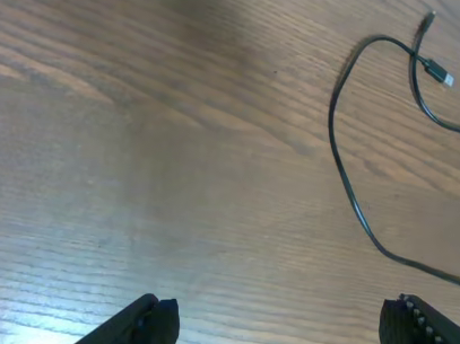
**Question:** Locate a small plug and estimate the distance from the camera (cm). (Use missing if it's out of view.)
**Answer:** (447, 78), 43.1 cm

